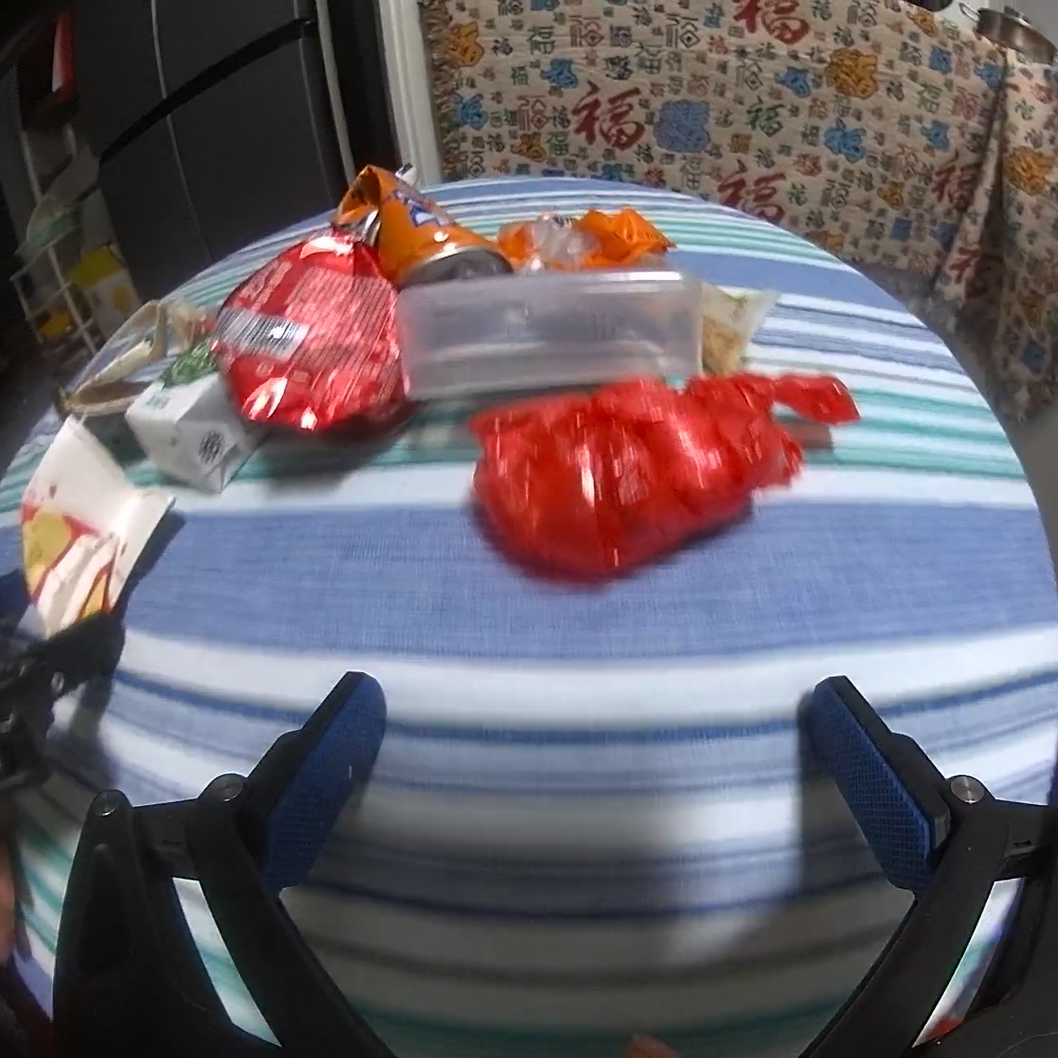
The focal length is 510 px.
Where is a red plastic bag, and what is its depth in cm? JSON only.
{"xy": [589, 487], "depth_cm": 11.0}
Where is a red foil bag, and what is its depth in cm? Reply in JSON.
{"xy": [304, 339], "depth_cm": 12.7}
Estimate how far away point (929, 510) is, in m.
0.152
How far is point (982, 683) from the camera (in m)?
0.113
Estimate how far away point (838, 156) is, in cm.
58.0
